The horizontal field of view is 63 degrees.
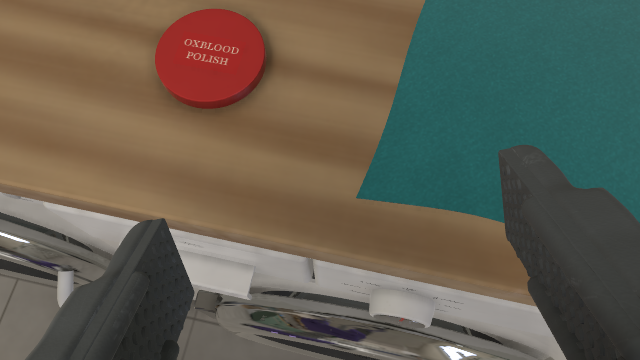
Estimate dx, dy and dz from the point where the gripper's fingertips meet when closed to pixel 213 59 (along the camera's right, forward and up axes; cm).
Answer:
(-7.5, 19.6, 9.4)

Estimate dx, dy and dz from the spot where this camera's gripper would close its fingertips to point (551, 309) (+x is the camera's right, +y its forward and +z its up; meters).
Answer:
(0.047, -0.037, -0.015)

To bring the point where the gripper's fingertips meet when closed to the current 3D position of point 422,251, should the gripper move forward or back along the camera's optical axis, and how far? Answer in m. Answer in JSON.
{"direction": "forward", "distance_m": 0.158}

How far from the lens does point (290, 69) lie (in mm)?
358

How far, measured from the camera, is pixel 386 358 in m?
0.533

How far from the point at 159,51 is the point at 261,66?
7.0 centimetres

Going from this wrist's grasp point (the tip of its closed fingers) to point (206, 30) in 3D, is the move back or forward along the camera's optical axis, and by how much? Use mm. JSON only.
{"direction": "forward", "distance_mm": 205}

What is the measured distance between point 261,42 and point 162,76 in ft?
0.227

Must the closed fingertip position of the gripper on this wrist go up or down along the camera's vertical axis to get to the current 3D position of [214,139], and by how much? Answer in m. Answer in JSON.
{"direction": "up", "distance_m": 0.040}

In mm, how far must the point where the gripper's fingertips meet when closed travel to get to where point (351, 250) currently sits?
162

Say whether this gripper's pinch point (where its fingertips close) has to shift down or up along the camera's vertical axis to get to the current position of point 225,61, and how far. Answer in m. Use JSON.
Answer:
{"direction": "up", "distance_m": 0.092}

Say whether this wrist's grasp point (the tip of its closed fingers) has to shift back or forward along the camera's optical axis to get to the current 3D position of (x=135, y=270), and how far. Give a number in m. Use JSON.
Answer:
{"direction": "back", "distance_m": 0.024}

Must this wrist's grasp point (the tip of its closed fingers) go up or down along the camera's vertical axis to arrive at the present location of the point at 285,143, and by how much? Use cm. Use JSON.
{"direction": "up", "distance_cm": 3.7}

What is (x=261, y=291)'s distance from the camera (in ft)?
2.282

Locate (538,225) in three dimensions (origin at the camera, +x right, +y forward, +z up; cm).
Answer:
(4.5, 10.9, -0.9)

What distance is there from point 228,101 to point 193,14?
7.1 cm

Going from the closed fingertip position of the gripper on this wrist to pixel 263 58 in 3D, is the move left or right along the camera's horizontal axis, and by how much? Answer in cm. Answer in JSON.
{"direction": "left", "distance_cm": 4.2}

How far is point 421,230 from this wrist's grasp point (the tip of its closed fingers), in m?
0.173

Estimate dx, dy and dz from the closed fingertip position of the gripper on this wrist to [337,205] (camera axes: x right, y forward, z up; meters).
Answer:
(0.006, 0.169, -0.002)

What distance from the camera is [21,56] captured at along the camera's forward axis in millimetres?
365
